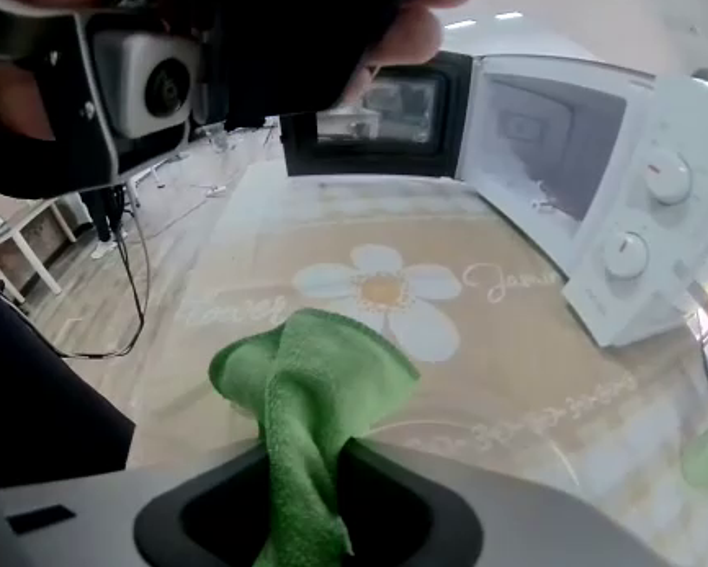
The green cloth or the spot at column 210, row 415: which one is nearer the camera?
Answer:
the green cloth
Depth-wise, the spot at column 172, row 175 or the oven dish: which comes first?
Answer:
not found
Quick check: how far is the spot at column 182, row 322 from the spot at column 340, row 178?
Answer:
0.424 m
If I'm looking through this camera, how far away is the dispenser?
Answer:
no dispenser in this image
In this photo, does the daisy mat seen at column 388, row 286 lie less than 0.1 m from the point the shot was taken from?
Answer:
nope
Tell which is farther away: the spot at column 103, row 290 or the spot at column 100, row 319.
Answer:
the spot at column 103, row 290
